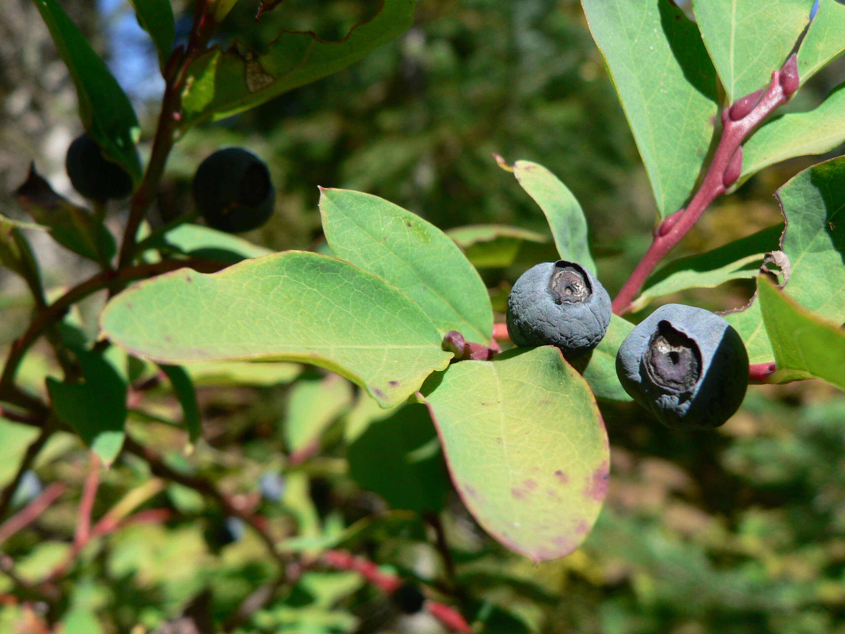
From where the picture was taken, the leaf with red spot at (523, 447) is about 0.06 m away.
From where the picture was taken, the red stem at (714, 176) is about 0.08 m away.
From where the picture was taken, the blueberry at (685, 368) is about 0.06 m away.
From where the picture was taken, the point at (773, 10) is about 0.08 m away.
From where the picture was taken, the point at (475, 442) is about 0.06 m away.
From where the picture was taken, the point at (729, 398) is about 0.06 m away.
